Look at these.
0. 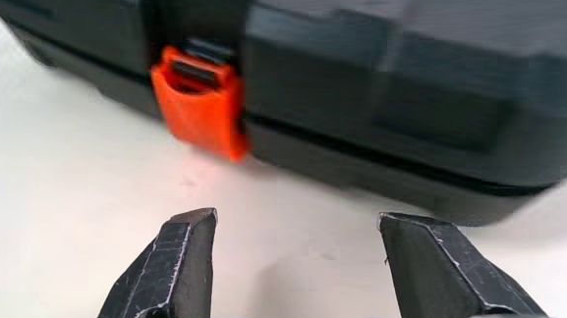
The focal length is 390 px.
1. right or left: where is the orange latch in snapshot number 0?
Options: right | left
left
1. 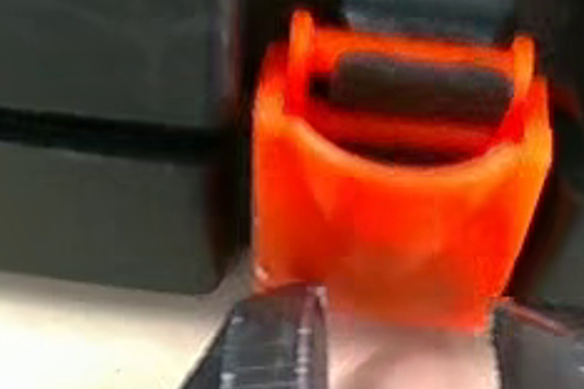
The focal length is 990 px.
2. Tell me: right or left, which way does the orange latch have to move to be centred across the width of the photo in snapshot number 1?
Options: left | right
left
